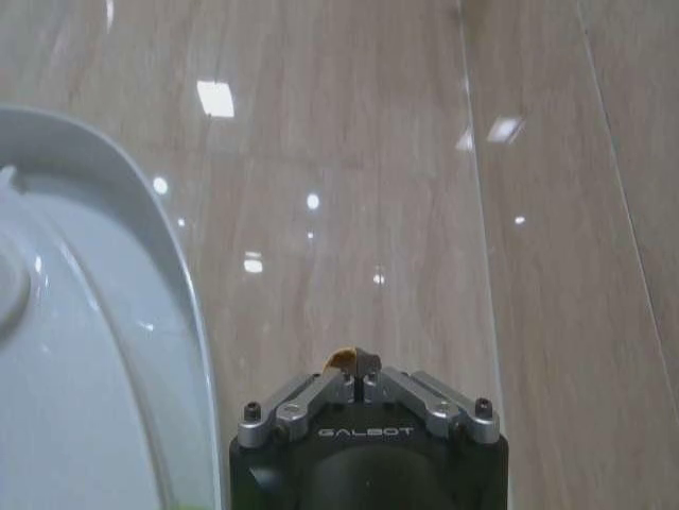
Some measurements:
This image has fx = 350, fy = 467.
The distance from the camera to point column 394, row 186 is 59.3 centimeters.
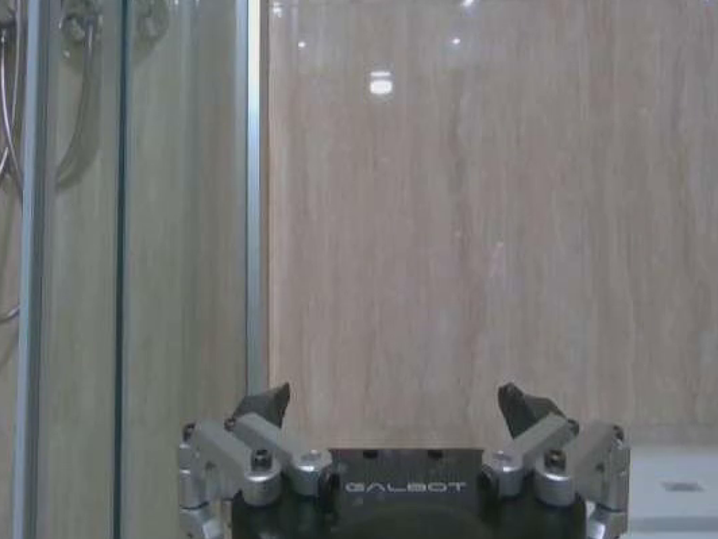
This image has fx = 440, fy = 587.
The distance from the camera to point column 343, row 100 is 83.3 centimeters.
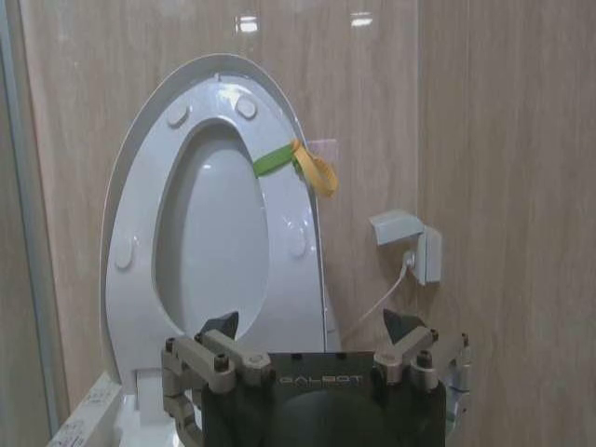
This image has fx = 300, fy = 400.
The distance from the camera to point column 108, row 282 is 49.9 centimeters.
